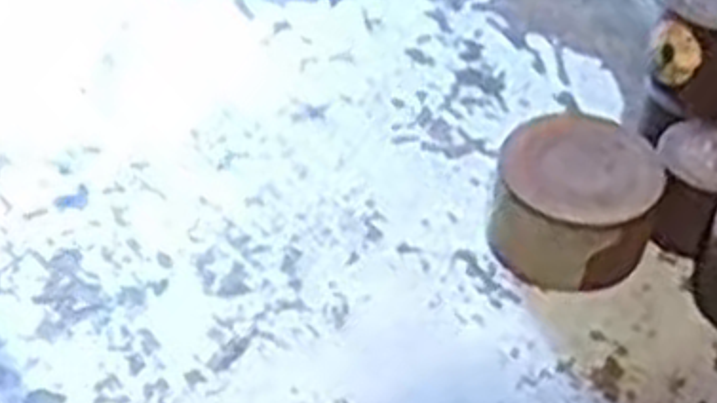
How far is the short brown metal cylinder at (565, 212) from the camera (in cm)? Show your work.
Opposite edges: (492, 187), (665, 187)
Real size ≈ 9.7 cm
Apparent size = 665 − 492 = 173 px
Focal length ≈ 1360 px
Distance from the camera = focal length × real size / apparent size = 1360 × 9.7 / 173 = 76.3 cm
